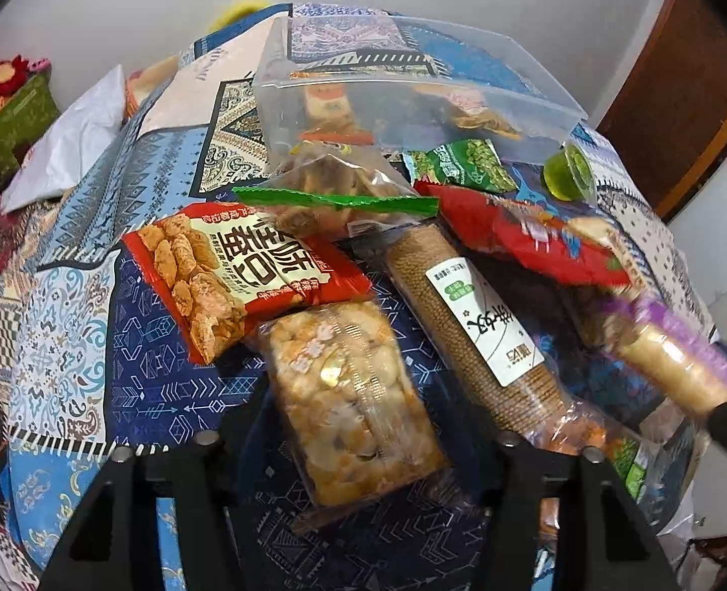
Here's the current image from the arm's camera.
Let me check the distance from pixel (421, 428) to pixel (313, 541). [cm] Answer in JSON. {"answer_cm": 6.7}
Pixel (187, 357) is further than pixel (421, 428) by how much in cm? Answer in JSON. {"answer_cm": 3.4}
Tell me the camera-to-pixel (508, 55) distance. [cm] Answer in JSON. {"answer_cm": 23.2}
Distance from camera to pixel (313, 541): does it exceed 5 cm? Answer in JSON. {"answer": true}
